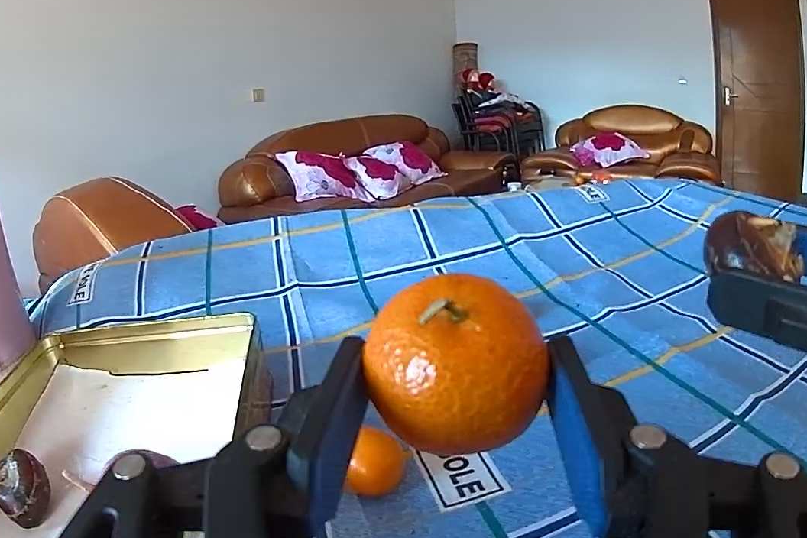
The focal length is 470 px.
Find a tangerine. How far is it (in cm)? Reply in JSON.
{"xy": [454, 354], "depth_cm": 9.5}
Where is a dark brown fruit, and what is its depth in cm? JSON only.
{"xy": [756, 243], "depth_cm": 12.4}
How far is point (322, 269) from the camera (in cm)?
45.2
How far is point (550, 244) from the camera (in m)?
0.503
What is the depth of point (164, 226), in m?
1.153
